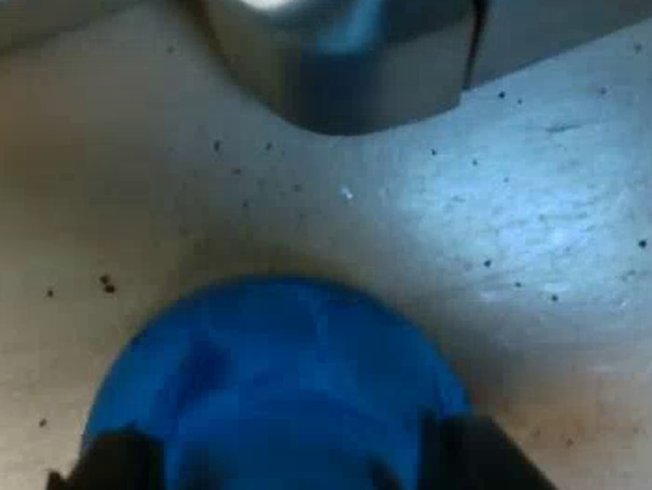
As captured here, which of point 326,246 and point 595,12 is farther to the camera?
point 326,246

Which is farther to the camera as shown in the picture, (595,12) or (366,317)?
(366,317)

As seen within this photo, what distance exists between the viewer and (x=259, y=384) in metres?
0.127

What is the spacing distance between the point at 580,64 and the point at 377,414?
59mm

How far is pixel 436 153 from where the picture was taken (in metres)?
0.156

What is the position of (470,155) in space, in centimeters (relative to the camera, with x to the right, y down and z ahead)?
(2.0, -1.2, 15.6)

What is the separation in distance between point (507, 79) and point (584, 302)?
0.033 metres

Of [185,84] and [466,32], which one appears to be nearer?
[466,32]

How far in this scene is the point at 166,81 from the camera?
0.152 meters

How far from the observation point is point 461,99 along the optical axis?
0.155 metres

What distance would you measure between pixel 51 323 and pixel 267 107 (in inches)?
1.67

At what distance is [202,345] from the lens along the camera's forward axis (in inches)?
5.32

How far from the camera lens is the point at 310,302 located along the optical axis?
14.2cm

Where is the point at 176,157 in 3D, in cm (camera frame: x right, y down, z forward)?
(-2.0, -1.2, 15.3)

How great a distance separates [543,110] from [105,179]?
6.0cm

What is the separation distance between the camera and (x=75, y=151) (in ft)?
0.499

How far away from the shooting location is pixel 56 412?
15.7cm

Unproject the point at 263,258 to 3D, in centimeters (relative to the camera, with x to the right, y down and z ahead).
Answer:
(-0.9, 0.2, 15.6)

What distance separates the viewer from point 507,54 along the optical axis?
12.7 centimetres

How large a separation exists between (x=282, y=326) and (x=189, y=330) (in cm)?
1.2

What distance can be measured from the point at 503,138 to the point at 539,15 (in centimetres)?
4.6
